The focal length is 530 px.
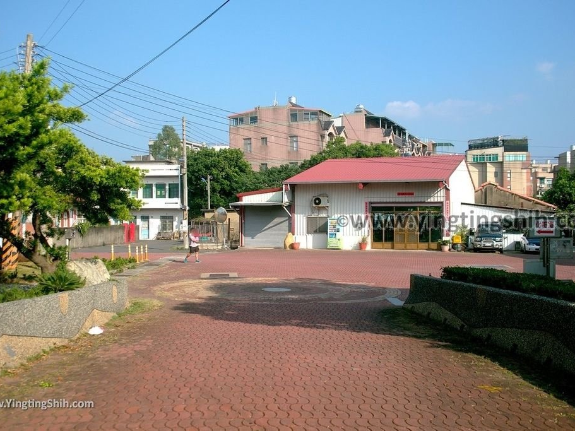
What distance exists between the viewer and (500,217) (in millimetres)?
34818

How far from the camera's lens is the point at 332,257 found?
92.4 feet

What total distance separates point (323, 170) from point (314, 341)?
2901cm

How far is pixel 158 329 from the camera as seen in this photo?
9.56 metres

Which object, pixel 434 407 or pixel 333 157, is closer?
pixel 434 407

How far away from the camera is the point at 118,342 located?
28.0 ft

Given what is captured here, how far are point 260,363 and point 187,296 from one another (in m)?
6.99

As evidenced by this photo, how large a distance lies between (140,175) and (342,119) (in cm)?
5818

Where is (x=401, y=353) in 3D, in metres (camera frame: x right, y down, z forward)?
(1.68, 2.04, 7.90)

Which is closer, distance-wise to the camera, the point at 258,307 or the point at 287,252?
the point at 258,307

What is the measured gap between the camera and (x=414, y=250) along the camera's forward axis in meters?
32.9

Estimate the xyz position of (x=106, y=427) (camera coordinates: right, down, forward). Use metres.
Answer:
(-1.69, 1.98, 4.94)

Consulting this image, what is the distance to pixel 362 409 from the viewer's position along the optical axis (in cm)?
545

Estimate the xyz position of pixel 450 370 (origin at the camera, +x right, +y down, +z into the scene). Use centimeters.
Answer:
(212, 202, 695)

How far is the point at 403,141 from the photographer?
243ft

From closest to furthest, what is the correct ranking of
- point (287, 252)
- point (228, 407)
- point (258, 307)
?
point (228, 407) < point (258, 307) < point (287, 252)

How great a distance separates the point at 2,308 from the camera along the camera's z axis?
6.62 meters

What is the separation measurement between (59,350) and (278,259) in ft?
63.4

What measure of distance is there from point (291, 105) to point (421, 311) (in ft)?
185

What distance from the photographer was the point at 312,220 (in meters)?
35.4

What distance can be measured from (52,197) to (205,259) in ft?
49.9

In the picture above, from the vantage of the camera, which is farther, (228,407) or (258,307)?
(258,307)

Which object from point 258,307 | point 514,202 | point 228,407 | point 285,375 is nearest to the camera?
point 228,407
